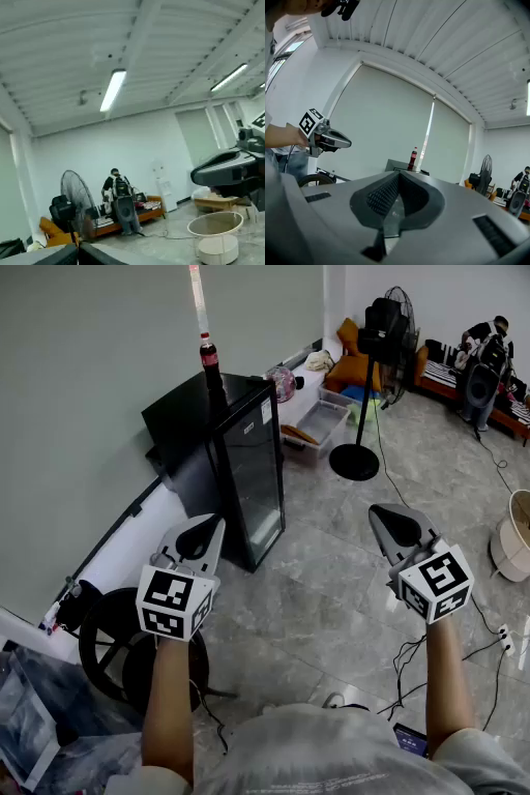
How far is pixel column 146, row 93 from where the picture was taken, in metres? A rough figure will do. Leave out the unit.
4.1
How far is pixel column 122, row 20 from where the picture was taken, in metres? A rough figure will do. Leave out the unit.
1.8
How far is pixel column 48, row 238 from where the picture was taken, in metres? A rough figure will do. Leave out the unit.
2.0
How far is pixel column 169, row 150 from where the picture was taken, in metres? A rough figure will do. Leave out the unit.
4.5
How far is pixel column 57, row 161 from where the picture was taken, in metres? A rough figure will do. Leave out the unit.
3.4
How far is pixel column 211, row 134 from where the picture was taken, in metres? A rough figure will do. Leave out the unit.
5.4
Compute the depth of pixel column 176, row 40 in camera coordinates. Measure in metres. A rough figure will do. Leave out the unit.
2.6
Using depth, how far is pixel column 176, row 40 from pixel column 169, row 150, in metres? A rough figure will do. Leave out the unit.
2.7
